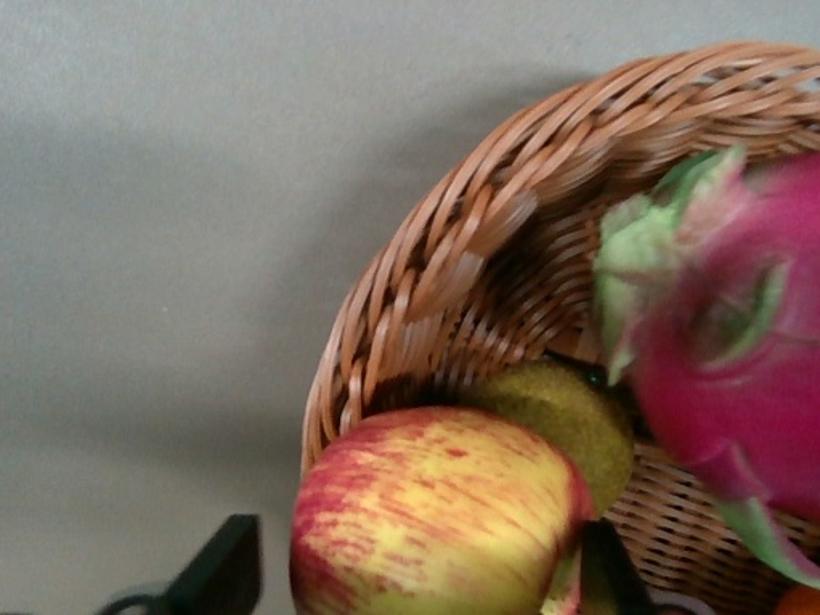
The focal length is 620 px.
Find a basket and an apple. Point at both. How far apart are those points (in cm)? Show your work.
Basket: at (506, 309), depth ≈ 20.7 cm
Apple: at (442, 514), depth ≈ 12.2 cm
Gap in the image plane ≈ 4.7 cm
Depth gap = 20.7 − 12.2 = 8.5 cm
Distance = √(gap in the image plane² + depth gap²) = √(4.7² + 8.5²) = 9.7 cm
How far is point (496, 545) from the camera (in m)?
0.121
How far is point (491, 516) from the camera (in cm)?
12.3
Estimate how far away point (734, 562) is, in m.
0.253
